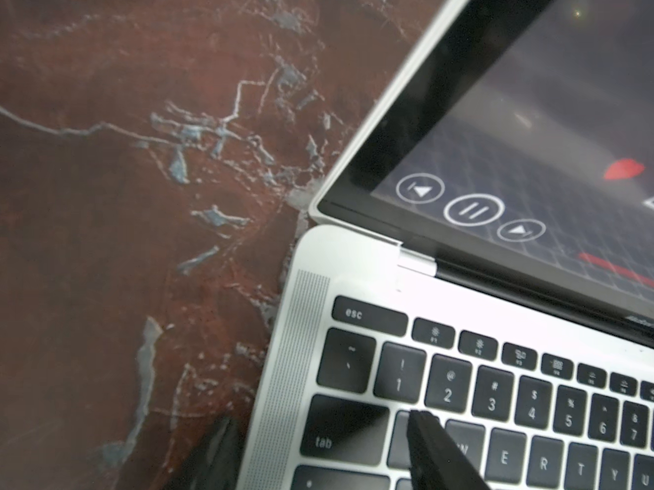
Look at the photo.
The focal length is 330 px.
Operator: Quick sanity check: the spot at (652, 256) more than 20 cm out from the camera? Answer yes or no.
Robot: no
Operator: Could you check which is nearer to the camera, the spot at (639, 32) or the spot at (351, 73)?
Robot: the spot at (639, 32)
Operator: Checking: how far is the spot at (551, 448) from the spot at (530, 265)?
Robot: 6.3 cm
Operator: For this photo, is the spot at (88, 260) or the spot at (551, 448) closer to the camera?
Robot: the spot at (88, 260)
Operator: Is the spot at (500, 242) out past 17 cm from the camera? Answer yes or no.
Robot: no
Operator: Please estimate how far the spot at (351, 73) lies from the spot at (652, 256).
Robot: 10.4 cm
Operator: Give me the range from the camera to the spot at (530, 265).
Robot: 10.4 cm
Operator: Based on this photo, what's the distance between the spot at (500, 242) and the spot at (88, 260)?
Robot: 11.5 cm
